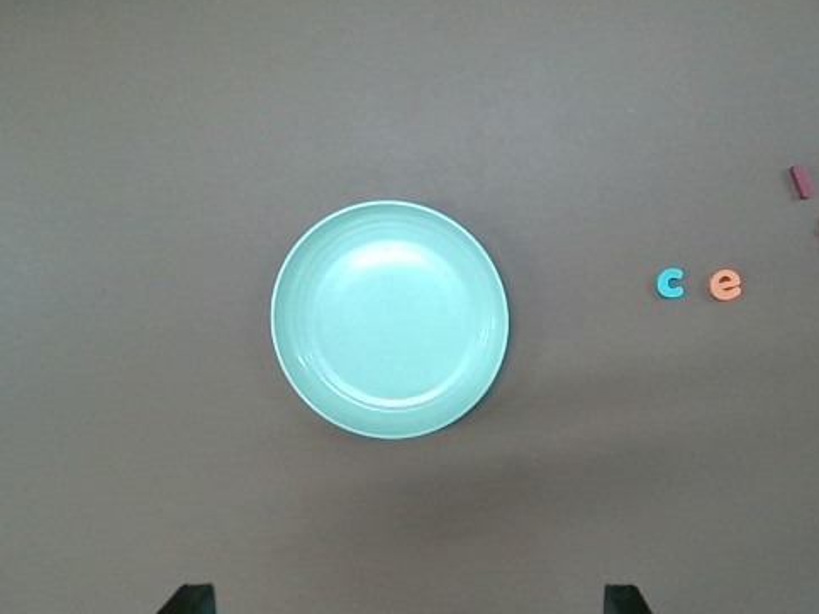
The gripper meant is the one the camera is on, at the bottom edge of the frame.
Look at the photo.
Is the green plate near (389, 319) less than 7.7 inches from where the fingers end?
Answer:
no
